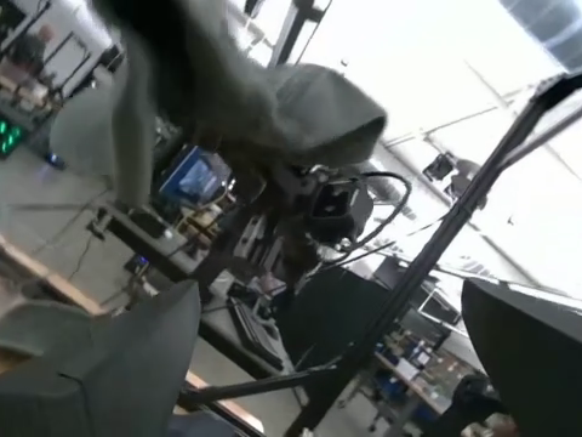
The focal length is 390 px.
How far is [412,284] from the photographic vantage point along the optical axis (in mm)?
867

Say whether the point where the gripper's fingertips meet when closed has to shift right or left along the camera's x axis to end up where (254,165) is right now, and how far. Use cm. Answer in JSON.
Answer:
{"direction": "left", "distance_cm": 4.0}

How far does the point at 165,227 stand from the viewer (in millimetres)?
1302

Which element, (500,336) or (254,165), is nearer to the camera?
(500,336)

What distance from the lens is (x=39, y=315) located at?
2.072ft

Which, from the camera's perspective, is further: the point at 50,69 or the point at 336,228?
the point at 50,69

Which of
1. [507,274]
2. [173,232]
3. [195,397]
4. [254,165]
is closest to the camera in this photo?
[254,165]

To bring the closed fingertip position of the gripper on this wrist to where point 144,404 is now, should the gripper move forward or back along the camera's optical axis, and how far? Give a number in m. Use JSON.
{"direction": "back", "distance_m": 0.034}

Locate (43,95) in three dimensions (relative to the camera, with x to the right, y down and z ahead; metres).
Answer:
(-2.964, -1.470, 4.659)

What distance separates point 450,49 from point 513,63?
1.668 ft

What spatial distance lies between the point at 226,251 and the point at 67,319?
492 millimetres

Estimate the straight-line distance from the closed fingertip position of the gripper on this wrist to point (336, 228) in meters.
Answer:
0.231

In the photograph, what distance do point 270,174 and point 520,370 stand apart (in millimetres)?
258

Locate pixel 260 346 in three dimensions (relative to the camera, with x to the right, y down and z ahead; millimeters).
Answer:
(-101, 417, 1275)

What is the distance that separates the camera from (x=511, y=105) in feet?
10.882

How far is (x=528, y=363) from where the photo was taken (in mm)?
80

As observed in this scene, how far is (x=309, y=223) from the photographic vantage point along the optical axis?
1.144 ft

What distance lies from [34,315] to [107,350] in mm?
688

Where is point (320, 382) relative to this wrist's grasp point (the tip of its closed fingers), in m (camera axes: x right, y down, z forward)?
(0.054, 0.331, 0.724)

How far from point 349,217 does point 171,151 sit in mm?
994

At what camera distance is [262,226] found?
33.1 cm

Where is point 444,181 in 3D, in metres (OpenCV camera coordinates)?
(1.826, -0.439, 4.687)

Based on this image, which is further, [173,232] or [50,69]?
[50,69]

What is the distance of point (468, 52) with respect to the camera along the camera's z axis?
10.376 feet

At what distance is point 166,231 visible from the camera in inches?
52.79

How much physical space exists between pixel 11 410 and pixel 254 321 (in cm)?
155.4

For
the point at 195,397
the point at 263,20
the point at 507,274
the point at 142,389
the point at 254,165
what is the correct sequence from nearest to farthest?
the point at 142,389 → the point at 254,165 → the point at 195,397 → the point at 263,20 → the point at 507,274
